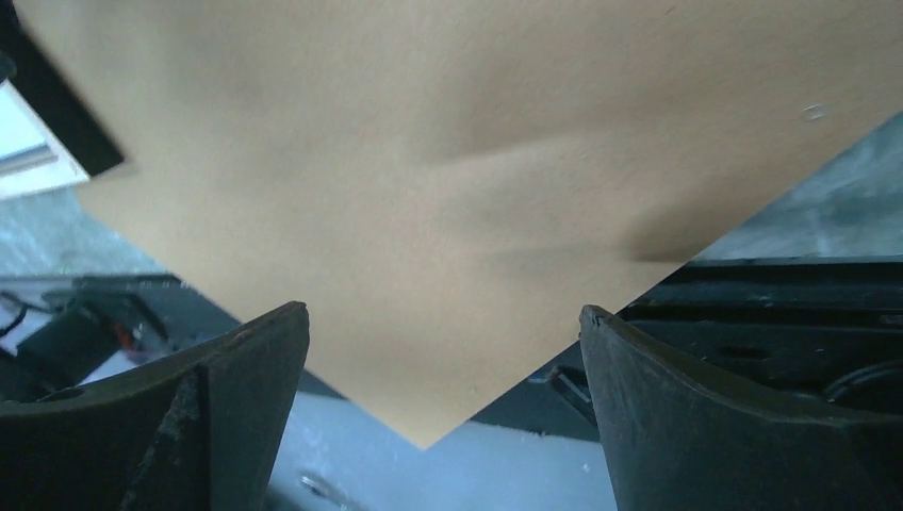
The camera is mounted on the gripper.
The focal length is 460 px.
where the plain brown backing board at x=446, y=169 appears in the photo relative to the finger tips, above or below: above
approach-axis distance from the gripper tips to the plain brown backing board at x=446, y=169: 55 mm
